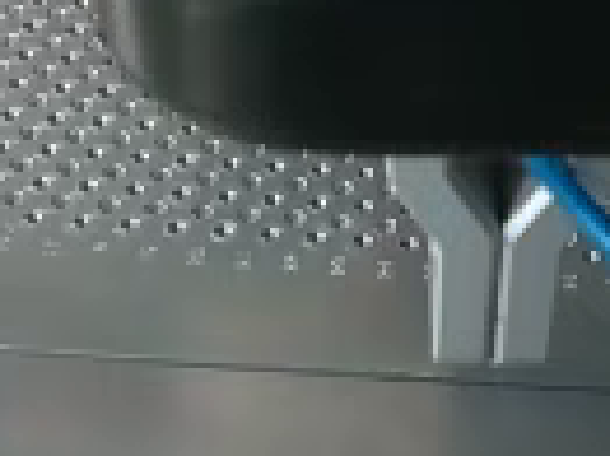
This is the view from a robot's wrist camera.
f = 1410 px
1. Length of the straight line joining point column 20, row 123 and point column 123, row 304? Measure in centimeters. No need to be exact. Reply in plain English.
In the real scene, point column 20, row 123 and point column 123, row 304 are separated by 11 cm, point to point.
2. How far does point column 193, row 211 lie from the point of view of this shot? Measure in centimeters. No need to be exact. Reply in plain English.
The distance between the lens and point column 193, row 211 is 61 cm.
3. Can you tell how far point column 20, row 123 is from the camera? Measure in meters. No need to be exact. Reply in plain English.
The distance between the lens and point column 20, row 123 is 0.64 m.
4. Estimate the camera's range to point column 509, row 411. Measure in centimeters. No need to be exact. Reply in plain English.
In camera coordinates, point column 509, row 411 has a depth of 55 cm.
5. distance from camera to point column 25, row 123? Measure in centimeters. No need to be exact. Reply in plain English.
From where the picture was taken, point column 25, row 123 is about 64 cm away.
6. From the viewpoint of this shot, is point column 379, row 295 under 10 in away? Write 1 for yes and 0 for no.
0
